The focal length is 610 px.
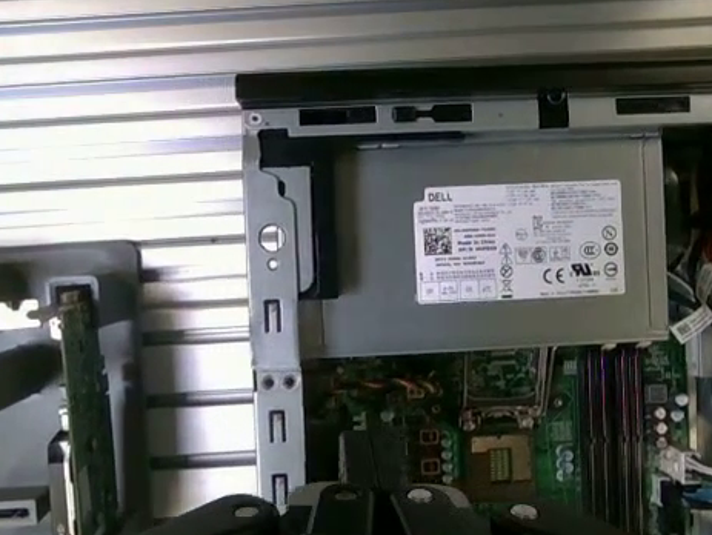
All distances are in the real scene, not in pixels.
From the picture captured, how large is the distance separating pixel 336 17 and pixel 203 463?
287mm

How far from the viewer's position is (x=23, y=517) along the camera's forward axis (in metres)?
0.34

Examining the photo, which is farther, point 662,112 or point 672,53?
point 672,53

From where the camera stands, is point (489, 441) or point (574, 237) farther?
point (489, 441)

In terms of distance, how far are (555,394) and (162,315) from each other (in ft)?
0.81

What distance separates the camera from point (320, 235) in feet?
0.68

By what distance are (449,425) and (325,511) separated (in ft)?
0.89

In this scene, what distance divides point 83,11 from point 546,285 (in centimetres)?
31.9

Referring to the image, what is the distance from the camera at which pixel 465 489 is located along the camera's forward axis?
0.37 metres

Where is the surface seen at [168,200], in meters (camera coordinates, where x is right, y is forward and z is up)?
(-0.116, 0.369, 0.041)

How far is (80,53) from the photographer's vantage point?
0.36m

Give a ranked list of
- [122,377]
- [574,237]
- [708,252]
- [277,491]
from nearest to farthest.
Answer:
[277,491] < [574,237] < [708,252] < [122,377]

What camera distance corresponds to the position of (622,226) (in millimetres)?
229

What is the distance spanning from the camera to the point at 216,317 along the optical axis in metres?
0.37

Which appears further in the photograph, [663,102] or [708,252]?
[708,252]

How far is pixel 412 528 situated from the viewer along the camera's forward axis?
10.4 cm

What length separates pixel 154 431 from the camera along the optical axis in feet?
1.22

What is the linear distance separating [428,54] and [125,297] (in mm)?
237

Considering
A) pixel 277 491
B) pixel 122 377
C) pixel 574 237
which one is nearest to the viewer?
pixel 277 491

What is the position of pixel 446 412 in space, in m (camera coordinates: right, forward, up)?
(0.054, 0.368, -0.087)

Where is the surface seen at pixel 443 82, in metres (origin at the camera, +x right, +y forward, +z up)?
(0.030, 0.213, 0.065)

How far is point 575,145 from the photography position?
0.744 ft

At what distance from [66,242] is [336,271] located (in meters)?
0.23
